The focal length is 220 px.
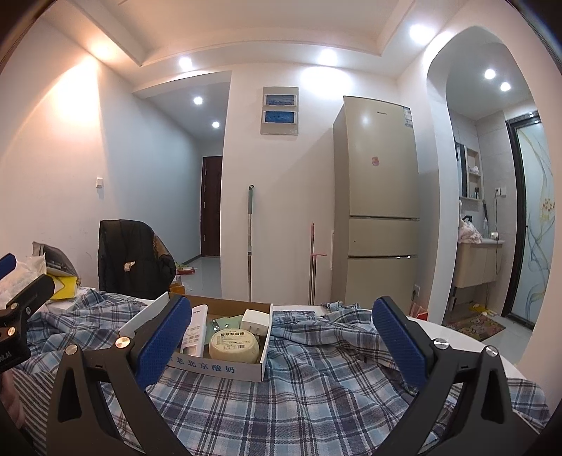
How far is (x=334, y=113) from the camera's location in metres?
1.655

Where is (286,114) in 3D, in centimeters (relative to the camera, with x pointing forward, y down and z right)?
(166.8, -103.5, 5.6)

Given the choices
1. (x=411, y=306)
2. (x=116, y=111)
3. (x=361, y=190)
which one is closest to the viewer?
(x=361, y=190)

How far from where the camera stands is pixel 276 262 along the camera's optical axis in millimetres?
1759

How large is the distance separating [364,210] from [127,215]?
2.407 m

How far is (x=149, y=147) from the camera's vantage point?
7.683ft

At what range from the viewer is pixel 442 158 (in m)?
1.242

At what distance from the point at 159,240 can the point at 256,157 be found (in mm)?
1014

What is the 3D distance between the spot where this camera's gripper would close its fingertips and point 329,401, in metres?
0.195

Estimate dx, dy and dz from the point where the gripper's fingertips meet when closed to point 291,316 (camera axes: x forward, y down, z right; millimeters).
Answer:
(313, 140, 24)

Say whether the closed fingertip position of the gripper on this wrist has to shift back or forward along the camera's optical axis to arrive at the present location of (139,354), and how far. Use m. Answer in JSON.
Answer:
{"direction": "back", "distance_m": 0.072}

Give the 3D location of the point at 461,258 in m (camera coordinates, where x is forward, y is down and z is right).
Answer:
(1.314, 0.199, 1.498)

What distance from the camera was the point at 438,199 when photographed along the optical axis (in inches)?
50.80

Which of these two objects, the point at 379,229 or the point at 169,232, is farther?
the point at 169,232

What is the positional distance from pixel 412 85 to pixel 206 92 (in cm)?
227.8

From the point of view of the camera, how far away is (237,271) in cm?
177.4

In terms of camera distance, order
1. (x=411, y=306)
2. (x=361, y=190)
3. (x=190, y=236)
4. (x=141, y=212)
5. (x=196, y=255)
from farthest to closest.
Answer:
(x=196, y=255)
(x=190, y=236)
(x=141, y=212)
(x=411, y=306)
(x=361, y=190)

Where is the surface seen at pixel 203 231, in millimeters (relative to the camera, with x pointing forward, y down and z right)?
(4395, -57, -1631)

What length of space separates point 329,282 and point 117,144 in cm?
257.3

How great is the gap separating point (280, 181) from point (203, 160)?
328.1 centimetres

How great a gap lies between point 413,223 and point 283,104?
1.437 metres

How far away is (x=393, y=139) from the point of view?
118.0 cm

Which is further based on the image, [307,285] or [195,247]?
[195,247]

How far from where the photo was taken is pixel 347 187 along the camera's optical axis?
130.1 cm

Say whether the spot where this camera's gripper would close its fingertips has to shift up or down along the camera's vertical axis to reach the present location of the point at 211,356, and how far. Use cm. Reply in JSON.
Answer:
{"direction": "down", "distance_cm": 13.1}

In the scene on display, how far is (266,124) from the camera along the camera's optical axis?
1.682 metres

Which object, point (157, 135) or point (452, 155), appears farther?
point (157, 135)
